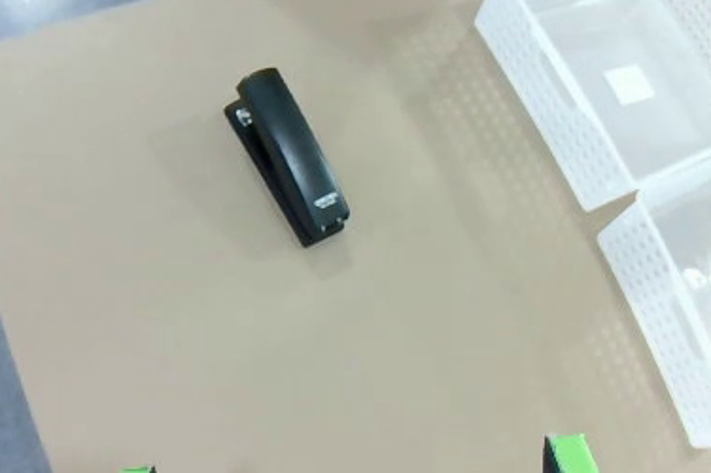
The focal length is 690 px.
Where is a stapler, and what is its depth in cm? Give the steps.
Pixel: (292, 157)
Opposite edges: (244, 79), (334, 235)
Span in the image = √((334 - 244)² + (235 - 79)²) = 180 px
Actual span ≈ 11.9 cm
Depth = focal length × actual span / span in the image = 690 × 11.9 / 180 = 45.6 cm
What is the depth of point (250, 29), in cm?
51.7
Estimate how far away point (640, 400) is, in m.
0.483
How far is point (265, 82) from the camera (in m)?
0.438
